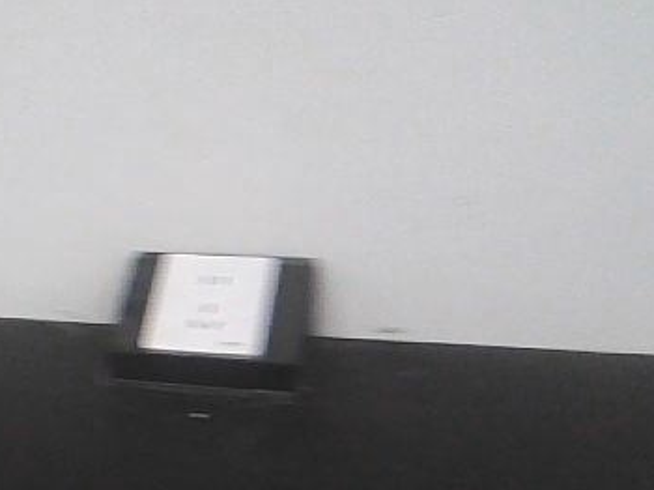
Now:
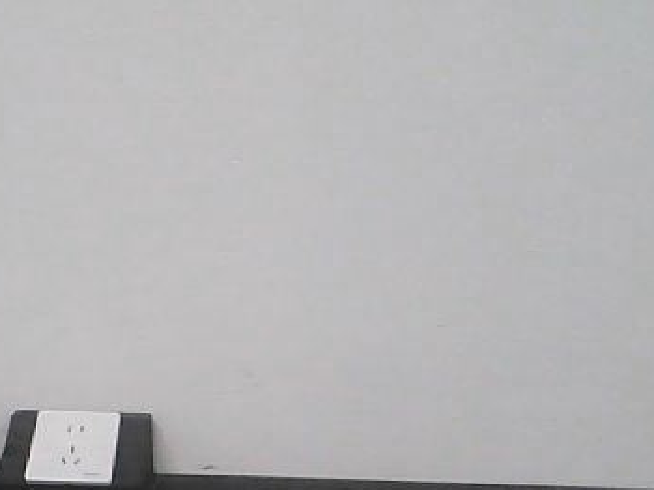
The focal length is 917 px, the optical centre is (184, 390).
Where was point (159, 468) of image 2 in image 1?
[327, 330]
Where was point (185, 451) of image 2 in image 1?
[361, 309]
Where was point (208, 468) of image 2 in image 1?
[389, 332]
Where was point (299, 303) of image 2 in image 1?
[546, 98]
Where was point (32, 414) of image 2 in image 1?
[161, 258]
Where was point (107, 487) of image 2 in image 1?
[249, 361]
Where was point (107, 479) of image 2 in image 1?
[249, 351]
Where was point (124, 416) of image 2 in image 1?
[283, 261]
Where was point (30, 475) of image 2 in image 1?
[151, 343]
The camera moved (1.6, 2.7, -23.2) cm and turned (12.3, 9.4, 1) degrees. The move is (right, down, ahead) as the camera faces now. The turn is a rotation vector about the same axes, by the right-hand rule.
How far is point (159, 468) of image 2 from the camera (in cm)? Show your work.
Same point in image 1: (327, 330)
Lens distortion: small
Without the rotation = (327, 330) rotated by (-12.3, -9.4, -1) degrees = (176, 527)
Disparity in y = 527 − 468 = 59 px
Pixels from centre = 527 − 390 = 137 px
Depth = (focal length × move down − pixels from centre × move ahead) ÷ disparity = (917 × 2.7 − 137 × (-23.2)) ÷ 59 = (2475.9 − (-3178.4)) ÷ 59 = 5654.3 ÷ 59 = 95.8 cm
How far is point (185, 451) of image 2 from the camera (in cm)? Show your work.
Same point in image 1: (361, 309)
Lens distortion: small
Without the rotation = (361, 309) rotated by (-12.3, -9.4, -1) degrees = (209, 505)
Disparity in y = 505 − 451 = 54 px
Pixels from centre = 505 − 390 = 115 px
Depth = (focal length × move down − pixels from centre × move ahead) ÷ disparity = (917 × 2.7 − 115 × (-23.2)) ÷ 54 = (2475.9 − (-2668)) ÷ 54 = 5143.9 ÷ 54 = 95.3 cm
